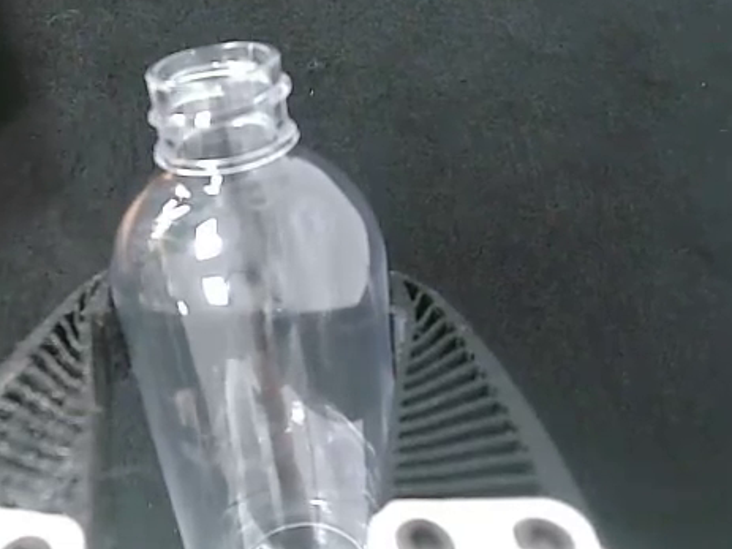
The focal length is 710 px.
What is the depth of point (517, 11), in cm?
26.7
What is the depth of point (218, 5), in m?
0.267
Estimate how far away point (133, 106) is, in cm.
25.6
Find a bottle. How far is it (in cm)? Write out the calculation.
Location: (249, 269)
Edges: (122, 325), (387, 309)
Apparent size = √((387 - 122)² + (325 - 309)²) = 265 px
Physical size ≈ 4.7 cm
Distance = focal length · physical size / apparent size = 710 · 4.7 / 265 = 12.6 cm
